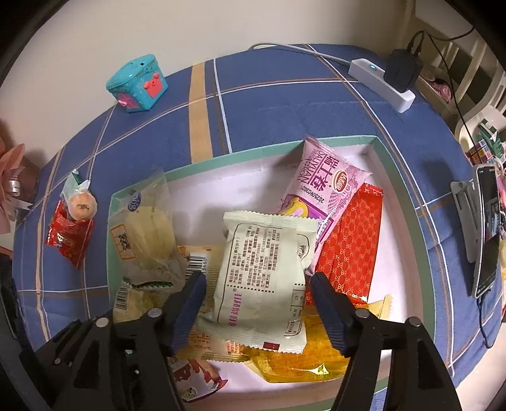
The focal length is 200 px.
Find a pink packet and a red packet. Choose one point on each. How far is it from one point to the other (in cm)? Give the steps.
Pink packet: pixel (325, 187), depth ≈ 13.1 cm
Red packet: pixel (351, 240), depth ≈ 14.7 cm
Offset in the image plane ≈ 5.0 cm
Depth offset = 14.7 - 13.1 = 1.6 cm
Straight-line distance = √(offset in the image plane² + depth offset²) = √(5.0² + 1.6²) = 5.2 cm
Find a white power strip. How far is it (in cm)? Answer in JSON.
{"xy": [382, 82], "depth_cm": 18.7}
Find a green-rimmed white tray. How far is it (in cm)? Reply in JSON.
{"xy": [398, 177], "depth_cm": 14.2}
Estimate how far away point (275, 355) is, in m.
0.100
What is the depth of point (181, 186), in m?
0.186
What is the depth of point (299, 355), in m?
0.098
